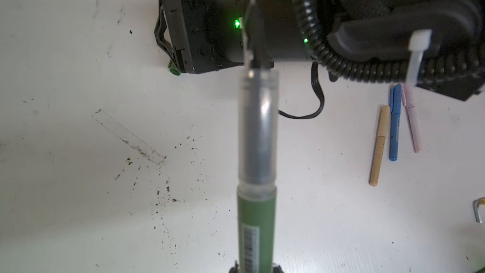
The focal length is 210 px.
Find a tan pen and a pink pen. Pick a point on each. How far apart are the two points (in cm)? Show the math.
Tan pen: pixel (384, 114), depth ~ 36.1 cm
Pink pen: pixel (413, 122), depth ~ 38.3 cm
Gap in the image plane ~ 6.8 cm
Depth gap = 38.3 - 36.1 = 2.2 cm
Total distance = sqrt(gap in the image plane**2 + depth gap**2) = sqrt(6.8**2 + 2.2**2) = 7.1 cm
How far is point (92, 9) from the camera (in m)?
0.247
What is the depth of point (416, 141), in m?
0.380
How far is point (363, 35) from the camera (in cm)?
10.0
